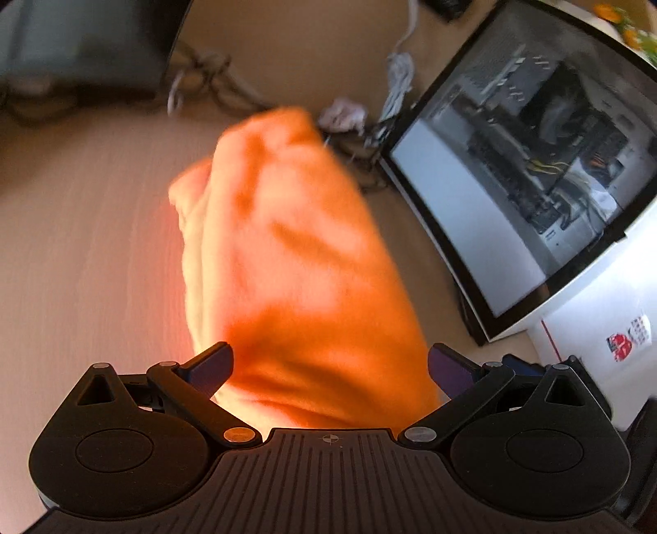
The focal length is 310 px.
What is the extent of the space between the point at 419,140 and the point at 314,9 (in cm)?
26.2

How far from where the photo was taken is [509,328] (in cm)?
31.9

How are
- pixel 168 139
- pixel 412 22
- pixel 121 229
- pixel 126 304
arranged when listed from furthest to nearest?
pixel 412 22 → pixel 168 139 → pixel 121 229 → pixel 126 304

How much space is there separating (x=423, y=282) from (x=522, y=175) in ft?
0.610

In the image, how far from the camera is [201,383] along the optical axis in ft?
0.330

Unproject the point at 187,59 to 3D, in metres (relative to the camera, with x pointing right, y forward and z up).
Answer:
(-0.188, 0.304, 0.283)

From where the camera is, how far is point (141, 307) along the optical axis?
0.601ft

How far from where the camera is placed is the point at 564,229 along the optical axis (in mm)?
264

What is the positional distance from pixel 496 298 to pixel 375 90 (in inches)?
15.23

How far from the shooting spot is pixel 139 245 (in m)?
0.209

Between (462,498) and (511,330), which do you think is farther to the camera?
(511,330)

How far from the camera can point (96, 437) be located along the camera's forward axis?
0.160 ft

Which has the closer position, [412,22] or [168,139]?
[168,139]

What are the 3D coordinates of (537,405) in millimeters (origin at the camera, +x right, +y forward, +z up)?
(53, 61, -34)

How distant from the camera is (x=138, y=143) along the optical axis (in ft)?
0.886

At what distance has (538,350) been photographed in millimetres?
443

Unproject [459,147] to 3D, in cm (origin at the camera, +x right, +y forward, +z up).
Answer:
(18.3, 38.6, 17.9)

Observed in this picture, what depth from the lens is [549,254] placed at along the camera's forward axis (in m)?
0.279

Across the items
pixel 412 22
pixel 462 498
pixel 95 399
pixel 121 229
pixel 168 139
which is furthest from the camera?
pixel 412 22

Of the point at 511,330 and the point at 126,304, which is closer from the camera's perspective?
the point at 126,304

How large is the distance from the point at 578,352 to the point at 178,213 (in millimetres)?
587

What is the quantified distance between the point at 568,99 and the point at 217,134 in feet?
1.446

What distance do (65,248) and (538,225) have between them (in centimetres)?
45.2
